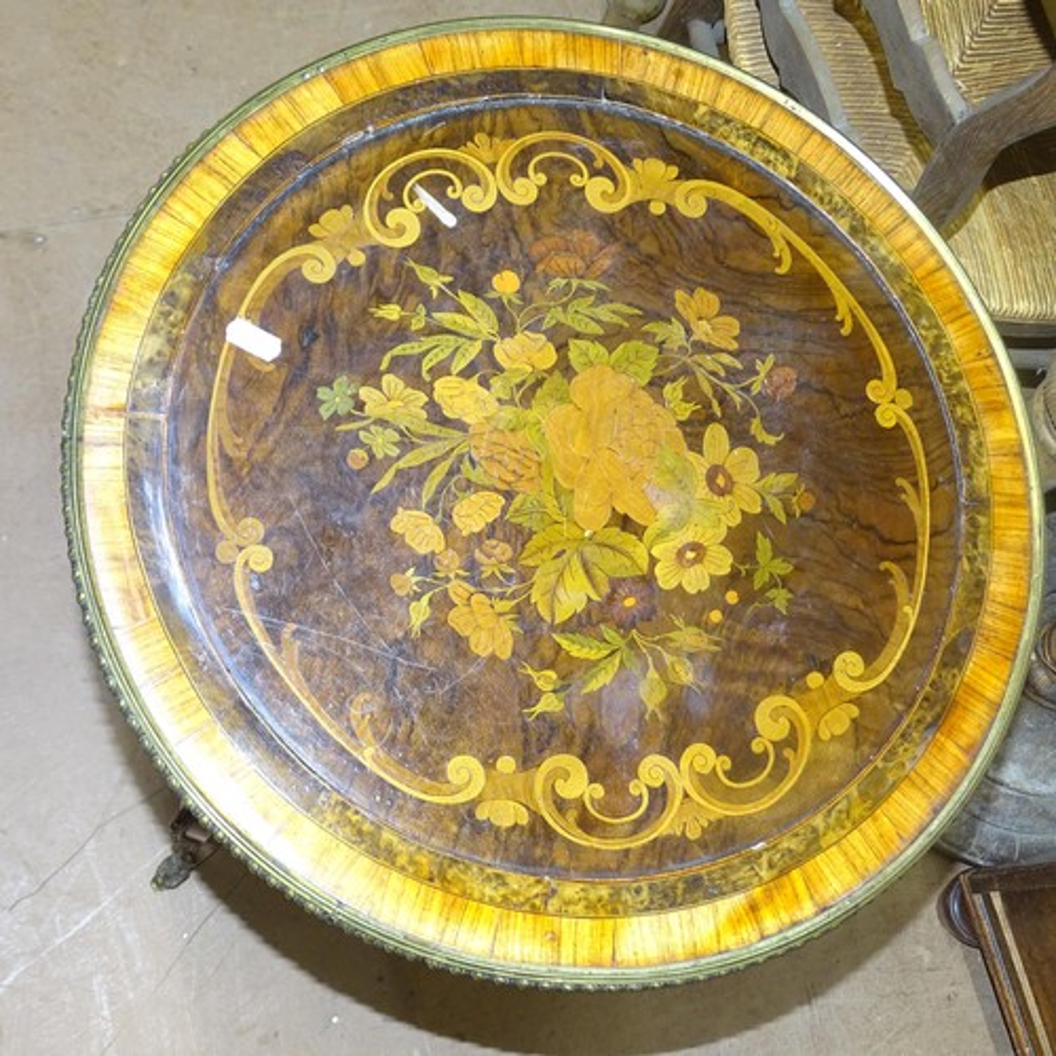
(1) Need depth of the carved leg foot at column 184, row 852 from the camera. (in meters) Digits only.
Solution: 1.35
